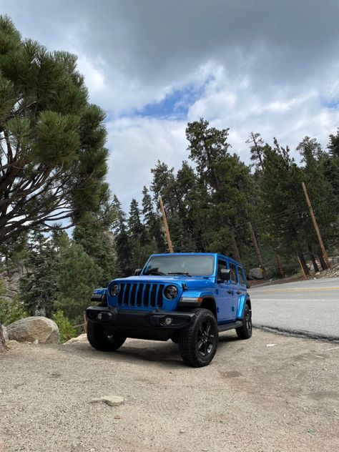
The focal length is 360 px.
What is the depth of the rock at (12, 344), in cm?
644.5
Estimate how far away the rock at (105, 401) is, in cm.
346.9
